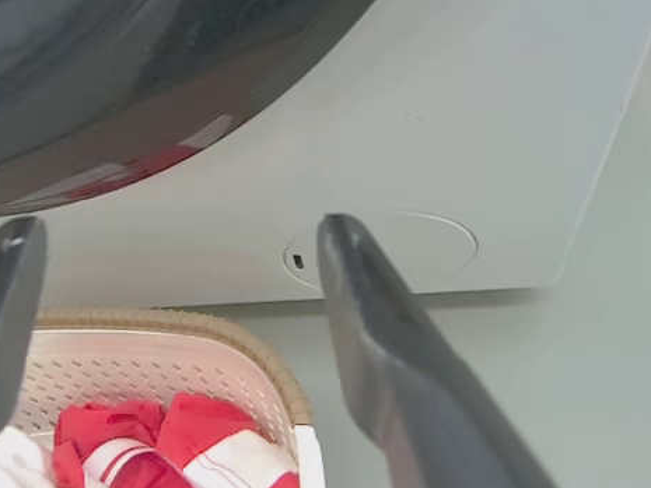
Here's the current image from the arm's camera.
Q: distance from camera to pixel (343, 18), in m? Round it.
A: About 0.24 m from the camera.
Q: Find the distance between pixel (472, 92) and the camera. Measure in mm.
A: Close to 312 mm.
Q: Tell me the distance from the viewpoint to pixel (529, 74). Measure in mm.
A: 305 mm or so.
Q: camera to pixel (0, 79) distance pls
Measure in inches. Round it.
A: 10 in, roughly.
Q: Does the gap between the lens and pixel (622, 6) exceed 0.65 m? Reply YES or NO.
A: NO
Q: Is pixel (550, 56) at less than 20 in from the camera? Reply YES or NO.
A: YES
